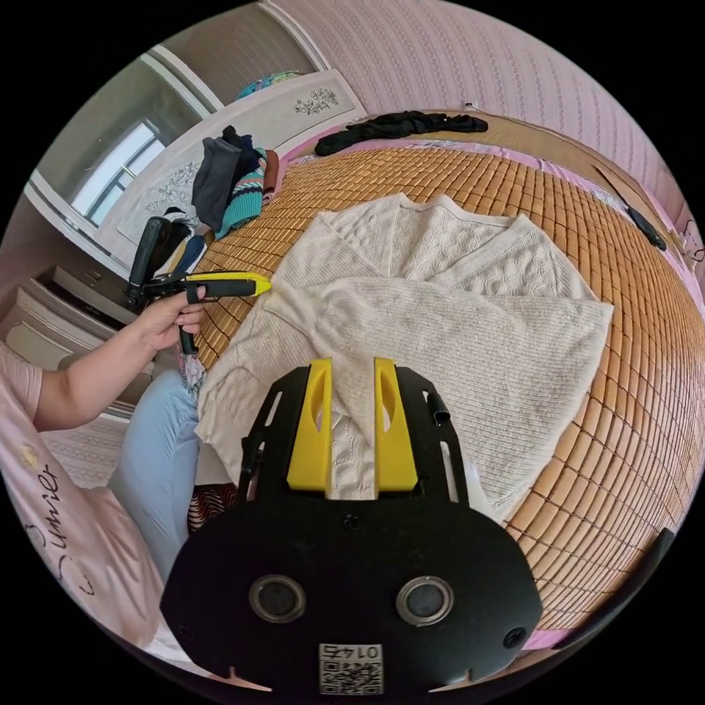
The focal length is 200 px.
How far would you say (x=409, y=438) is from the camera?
0.072 meters

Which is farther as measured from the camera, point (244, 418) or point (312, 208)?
point (312, 208)

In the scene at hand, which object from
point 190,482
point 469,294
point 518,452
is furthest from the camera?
point 190,482

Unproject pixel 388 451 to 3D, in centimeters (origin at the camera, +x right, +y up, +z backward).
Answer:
(1.2, -3.2, -6.8)

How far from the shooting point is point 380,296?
10.05 inches

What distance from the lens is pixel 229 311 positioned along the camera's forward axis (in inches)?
15.12

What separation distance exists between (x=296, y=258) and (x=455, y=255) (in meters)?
0.255

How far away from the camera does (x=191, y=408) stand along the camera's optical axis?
0.388 metres

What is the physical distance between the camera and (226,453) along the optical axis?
265 mm

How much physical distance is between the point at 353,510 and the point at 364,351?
194 mm

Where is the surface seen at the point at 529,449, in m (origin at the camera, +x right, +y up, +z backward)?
(0.167, -0.086, -0.140)

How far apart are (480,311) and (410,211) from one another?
24.0 centimetres

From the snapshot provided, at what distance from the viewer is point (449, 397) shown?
187 mm

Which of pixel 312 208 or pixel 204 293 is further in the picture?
pixel 312 208

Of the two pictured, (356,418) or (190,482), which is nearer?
(356,418)

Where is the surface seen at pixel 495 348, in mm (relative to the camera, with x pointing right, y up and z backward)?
(149, 11, -185)

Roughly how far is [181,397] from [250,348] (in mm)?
292

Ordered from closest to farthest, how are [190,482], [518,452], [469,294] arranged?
[518,452], [469,294], [190,482]

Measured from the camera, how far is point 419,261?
257 mm

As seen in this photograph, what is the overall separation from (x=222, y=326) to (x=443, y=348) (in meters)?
0.415

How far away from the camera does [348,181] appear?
1.372ft

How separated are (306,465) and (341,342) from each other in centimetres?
19.2

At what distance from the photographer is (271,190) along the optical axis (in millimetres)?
536
